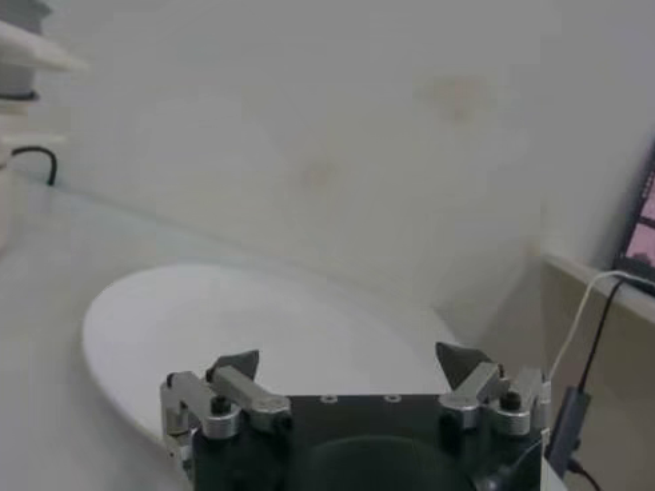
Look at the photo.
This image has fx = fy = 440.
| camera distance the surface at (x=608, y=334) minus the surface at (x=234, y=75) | 126 millimeters |
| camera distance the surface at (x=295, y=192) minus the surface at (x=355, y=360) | 227 millimeters |
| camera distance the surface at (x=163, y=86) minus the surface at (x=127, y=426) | 352 millimeters |
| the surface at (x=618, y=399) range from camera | 788 millimeters |
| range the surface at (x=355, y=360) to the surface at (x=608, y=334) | 556 millimeters |
